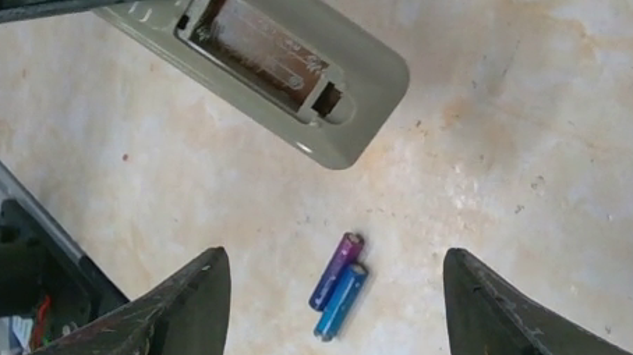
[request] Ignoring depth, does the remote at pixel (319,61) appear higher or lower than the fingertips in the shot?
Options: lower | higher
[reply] higher
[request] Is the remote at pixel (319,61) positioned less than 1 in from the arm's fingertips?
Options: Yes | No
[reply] No
